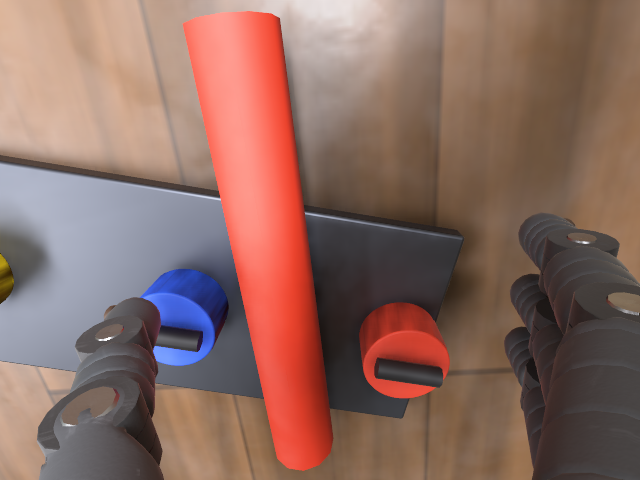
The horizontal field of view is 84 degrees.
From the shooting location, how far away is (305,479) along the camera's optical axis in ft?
0.89

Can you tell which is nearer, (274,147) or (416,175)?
(274,147)

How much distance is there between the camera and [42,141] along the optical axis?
0.590ft

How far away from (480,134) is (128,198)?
177 millimetres

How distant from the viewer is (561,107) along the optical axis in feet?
0.55

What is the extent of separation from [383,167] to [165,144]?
0.11 meters

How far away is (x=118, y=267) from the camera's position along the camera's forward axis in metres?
0.19

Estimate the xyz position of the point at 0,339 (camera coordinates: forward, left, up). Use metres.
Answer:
(0.214, 0.193, -0.060)

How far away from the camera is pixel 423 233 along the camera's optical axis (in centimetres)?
18.0

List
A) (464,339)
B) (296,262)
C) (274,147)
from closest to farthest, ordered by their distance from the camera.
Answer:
(274,147) < (296,262) < (464,339)

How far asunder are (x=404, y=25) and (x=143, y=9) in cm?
11.6

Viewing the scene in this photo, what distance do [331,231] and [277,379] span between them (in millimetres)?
78

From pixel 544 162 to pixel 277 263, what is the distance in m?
0.14

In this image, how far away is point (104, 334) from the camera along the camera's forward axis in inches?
4.36

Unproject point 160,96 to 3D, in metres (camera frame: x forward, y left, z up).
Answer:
(0.170, 0.077, 0.069)

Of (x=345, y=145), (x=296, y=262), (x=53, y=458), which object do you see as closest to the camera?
(x=53, y=458)

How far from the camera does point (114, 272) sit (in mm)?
194

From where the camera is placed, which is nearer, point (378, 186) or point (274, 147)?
point (274, 147)

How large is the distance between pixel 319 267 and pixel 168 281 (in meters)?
0.08

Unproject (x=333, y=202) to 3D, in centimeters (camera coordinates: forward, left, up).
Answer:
(18.8, -0.7, 2.0)

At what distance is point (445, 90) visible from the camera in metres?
0.17

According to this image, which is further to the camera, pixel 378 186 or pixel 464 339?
pixel 464 339

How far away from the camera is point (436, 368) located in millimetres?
175
